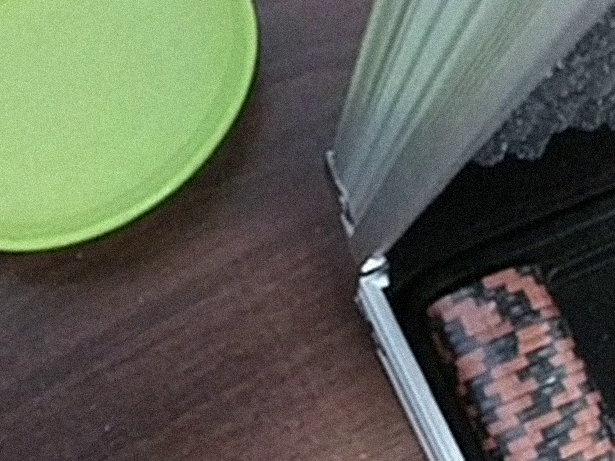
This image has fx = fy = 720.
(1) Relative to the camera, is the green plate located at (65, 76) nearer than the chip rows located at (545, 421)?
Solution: No.
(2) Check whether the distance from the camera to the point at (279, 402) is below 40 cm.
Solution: Yes.
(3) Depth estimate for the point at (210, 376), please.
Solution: 23.1 cm, roughly.
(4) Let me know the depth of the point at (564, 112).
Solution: Somewhere near 19.6 cm.
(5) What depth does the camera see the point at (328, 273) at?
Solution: The depth is 24.4 cm.
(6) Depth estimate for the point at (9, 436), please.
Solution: About 22.5 cm.
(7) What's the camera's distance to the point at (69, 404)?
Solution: I'd say 22.8 cm.
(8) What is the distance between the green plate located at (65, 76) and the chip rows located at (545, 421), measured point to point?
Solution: Straight line: 21.4 cm.
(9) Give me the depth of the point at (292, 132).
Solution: It's roughly 26.4 cm from the lens.
